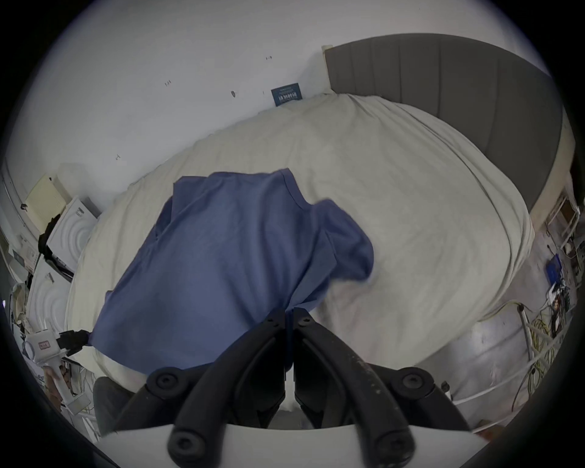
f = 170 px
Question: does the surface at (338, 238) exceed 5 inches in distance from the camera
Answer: Yes

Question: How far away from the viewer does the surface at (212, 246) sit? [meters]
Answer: 0.235

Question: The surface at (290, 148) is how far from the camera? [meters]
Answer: 0.374

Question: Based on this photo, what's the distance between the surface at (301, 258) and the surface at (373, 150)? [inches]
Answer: 10.7

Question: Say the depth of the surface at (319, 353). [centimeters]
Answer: 6.1

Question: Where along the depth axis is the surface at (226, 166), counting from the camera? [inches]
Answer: 16.3

